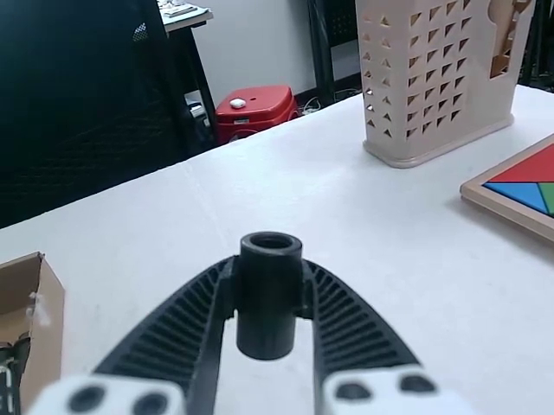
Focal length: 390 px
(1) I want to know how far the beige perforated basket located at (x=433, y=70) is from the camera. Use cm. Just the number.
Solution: 28.5
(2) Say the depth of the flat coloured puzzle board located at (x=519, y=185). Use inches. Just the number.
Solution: 10.3
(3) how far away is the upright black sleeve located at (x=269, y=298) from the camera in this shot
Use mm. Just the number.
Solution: 119
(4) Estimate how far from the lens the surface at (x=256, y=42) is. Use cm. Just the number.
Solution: 153.4
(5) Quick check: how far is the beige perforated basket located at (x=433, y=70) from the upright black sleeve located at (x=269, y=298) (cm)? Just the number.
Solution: 23.8
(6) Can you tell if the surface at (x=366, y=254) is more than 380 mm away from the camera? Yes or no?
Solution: No.
